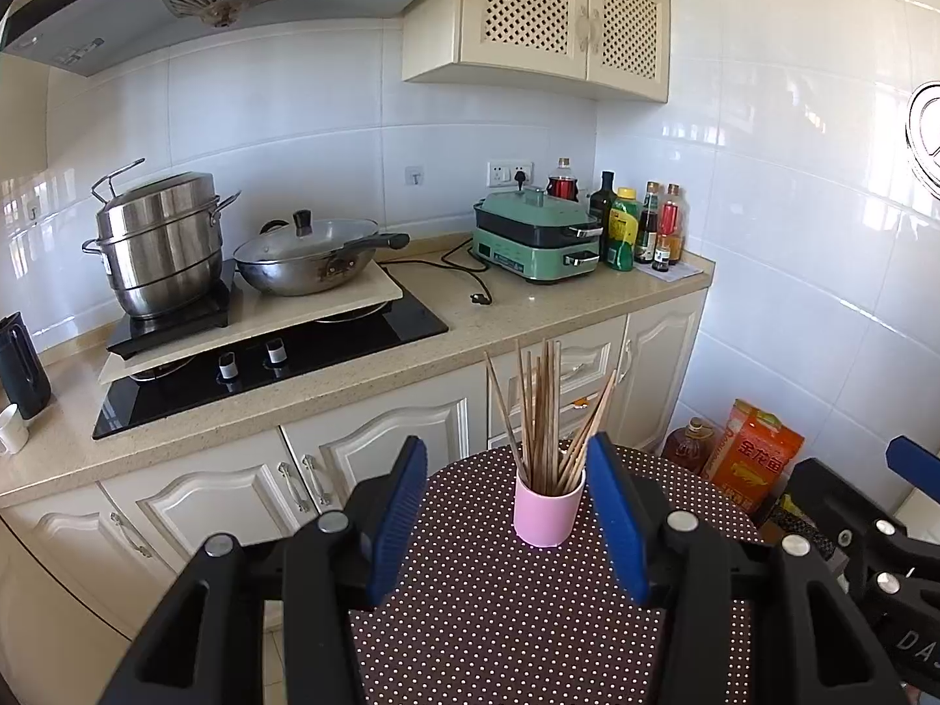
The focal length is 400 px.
The photo shows the steel pot located at (314, 255), relative to the wooden stick located at (520, 470), on the left.
the depth move for the green appliance located at (538, 235) to reach the wooden stick located at (520, 470), relative to the camera, is closer
Moving the green appliance located at (538, 235) over to the steel pot located at (314, 255) requires a horizontal shift in the frame to the left.
